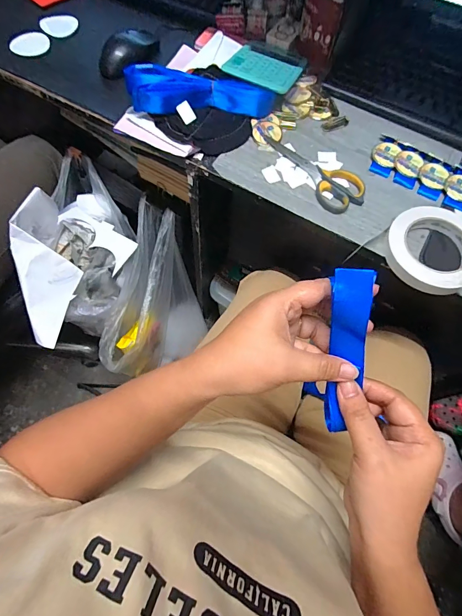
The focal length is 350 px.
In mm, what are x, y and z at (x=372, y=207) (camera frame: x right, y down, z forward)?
(189, -134, 475)

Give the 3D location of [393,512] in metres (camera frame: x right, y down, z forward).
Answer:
(0.110, 0.139, 0.242)

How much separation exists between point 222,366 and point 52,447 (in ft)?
0.54

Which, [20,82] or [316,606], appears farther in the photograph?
[20,82]

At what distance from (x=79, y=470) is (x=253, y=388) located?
16.2 centimetres

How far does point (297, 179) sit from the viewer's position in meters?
0.48

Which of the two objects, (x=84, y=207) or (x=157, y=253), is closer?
(x=157, y=253)

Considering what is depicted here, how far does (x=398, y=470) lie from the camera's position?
245mm

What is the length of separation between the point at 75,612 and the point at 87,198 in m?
0.72

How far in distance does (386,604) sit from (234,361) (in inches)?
7.68

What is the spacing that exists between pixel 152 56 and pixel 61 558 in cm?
67.1

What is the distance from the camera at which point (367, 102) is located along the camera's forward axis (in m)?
0.55

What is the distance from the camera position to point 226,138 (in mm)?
507

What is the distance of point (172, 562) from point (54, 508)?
107 mm

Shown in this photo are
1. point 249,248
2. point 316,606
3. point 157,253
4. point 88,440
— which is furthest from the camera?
point 249,248

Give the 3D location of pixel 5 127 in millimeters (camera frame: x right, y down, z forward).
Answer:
(-585, -469, 913)

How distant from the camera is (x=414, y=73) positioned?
56.1 cm

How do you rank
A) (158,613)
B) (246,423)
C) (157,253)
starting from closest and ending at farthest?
(158,613) < (246,423) < (157,253)

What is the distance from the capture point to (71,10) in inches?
24.40

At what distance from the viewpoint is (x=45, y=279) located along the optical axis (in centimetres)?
60.9

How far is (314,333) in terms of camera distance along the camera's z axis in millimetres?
298

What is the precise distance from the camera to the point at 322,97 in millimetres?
546
